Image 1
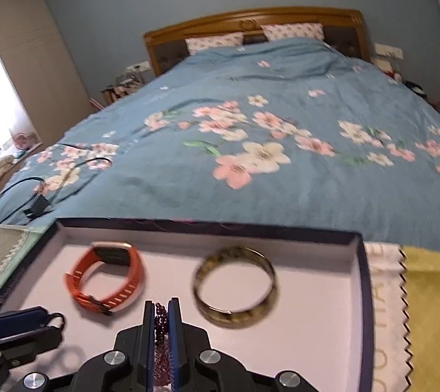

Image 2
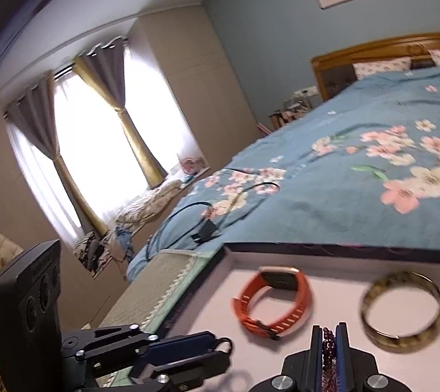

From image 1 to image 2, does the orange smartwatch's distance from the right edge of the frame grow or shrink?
Shrink.
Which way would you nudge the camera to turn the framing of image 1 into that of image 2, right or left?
Left.
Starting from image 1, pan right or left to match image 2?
Left.
